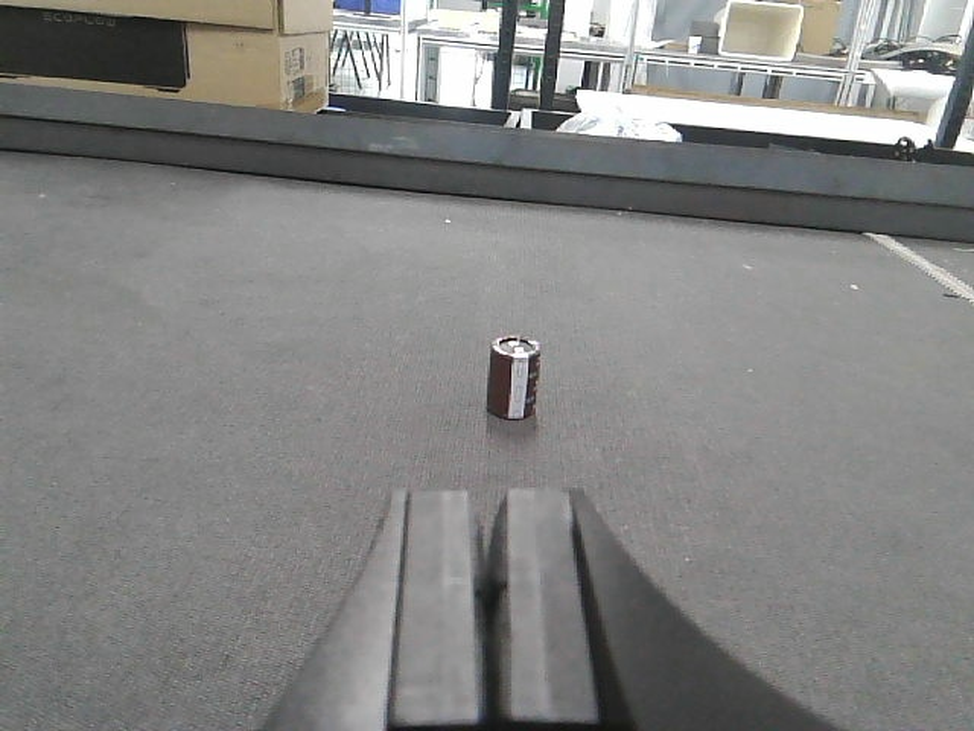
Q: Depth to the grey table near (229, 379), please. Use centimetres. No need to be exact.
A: The grey table near (229, 379) sits about 47 centimetres away.
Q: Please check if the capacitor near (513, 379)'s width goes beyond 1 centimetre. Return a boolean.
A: true
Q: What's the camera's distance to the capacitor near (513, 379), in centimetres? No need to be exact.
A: Close to 44 centimetres.
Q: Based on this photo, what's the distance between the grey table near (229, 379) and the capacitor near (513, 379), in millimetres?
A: Around 178 millimetres, point to point.
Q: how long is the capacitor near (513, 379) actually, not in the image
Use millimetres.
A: Roughly 50 millimetres.
